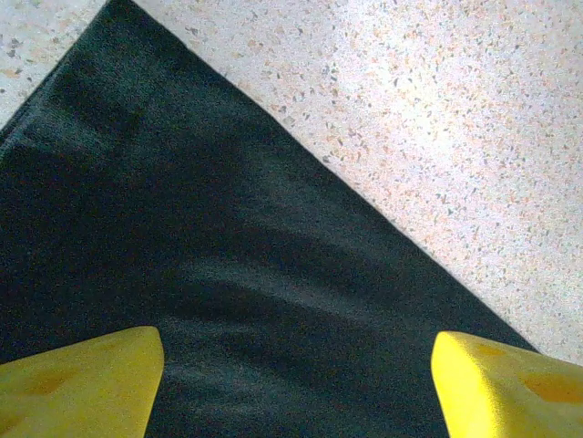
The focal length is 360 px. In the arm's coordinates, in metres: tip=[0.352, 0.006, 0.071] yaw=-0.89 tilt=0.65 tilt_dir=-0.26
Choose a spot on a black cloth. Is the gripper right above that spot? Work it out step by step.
Black cloth: pixel (162, 205)
Spot straight below the gripper: (220, 289)
Error right in the picture ≈ -0.021 m
Error up in the picture ≈ 0.035 m
Picture right, in the arm's axes = (cos(yaw), sin(yaw)) = (cos(-0.89), sin(-0.89)) = (0.629, -0.777)
Picture up, in the arm's axes = (-sin(yaw), cos(yaw)) = (0.777, 0.629)
Move = error right * picture right + error up * picture up = -0.021 * (0.629, -0.777) + 0.035 * (0.777, 0.629) = (0.014, 0.038) m
Goal = tip + move = (0.352, 0.006) + (0.014, 0.038) = (0.366, 0.044) m
Length of the move = sqrt(0.014^2 + 0.038^2) = 0.040 m
Lined up (within 0.02 m)? 0.040 >= 0.02, so no
